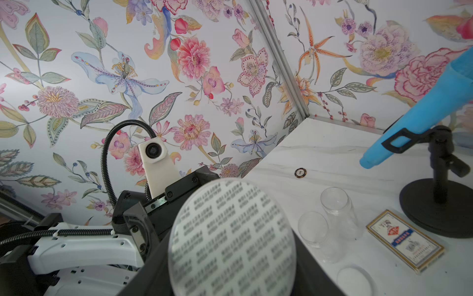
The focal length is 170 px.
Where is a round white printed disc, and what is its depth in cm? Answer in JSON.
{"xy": [232, 249], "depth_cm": 6.4}
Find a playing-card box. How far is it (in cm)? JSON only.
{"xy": [408, 243], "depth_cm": 30.6}
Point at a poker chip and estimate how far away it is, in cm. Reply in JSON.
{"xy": [299, 173], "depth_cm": 58.0}
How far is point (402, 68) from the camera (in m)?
0.386
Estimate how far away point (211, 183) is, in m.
0.078
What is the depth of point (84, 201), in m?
0.612
